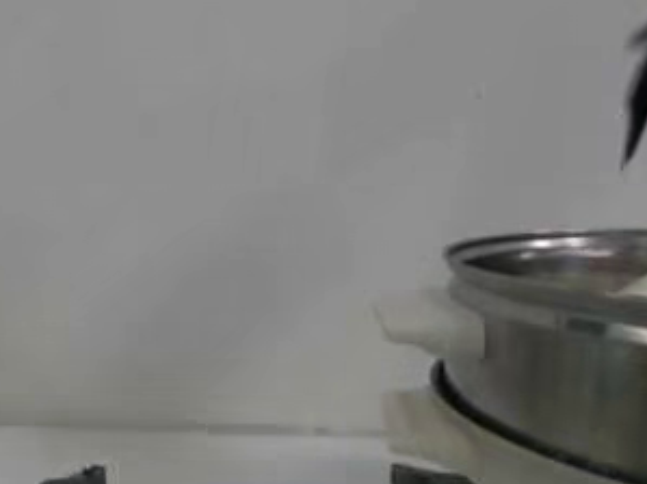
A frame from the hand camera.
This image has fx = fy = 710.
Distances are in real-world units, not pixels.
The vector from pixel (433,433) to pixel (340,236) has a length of 36 centimetres.
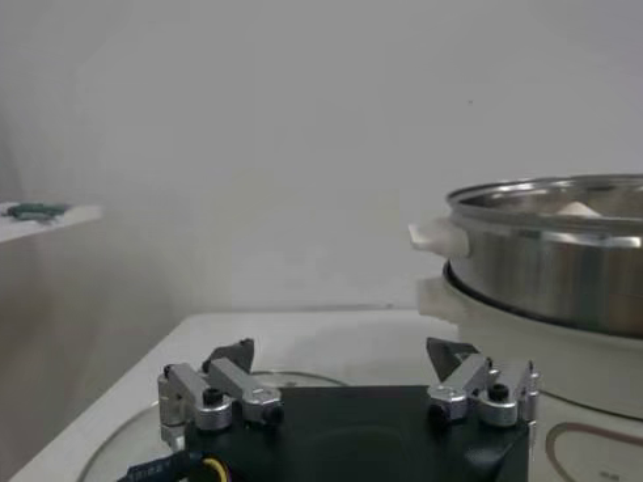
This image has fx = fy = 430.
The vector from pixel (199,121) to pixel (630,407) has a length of 66 centimetres.
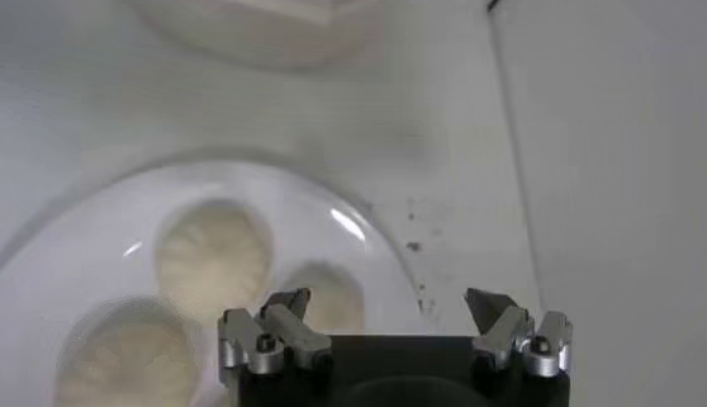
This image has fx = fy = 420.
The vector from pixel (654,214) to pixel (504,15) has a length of 27 centimetres.
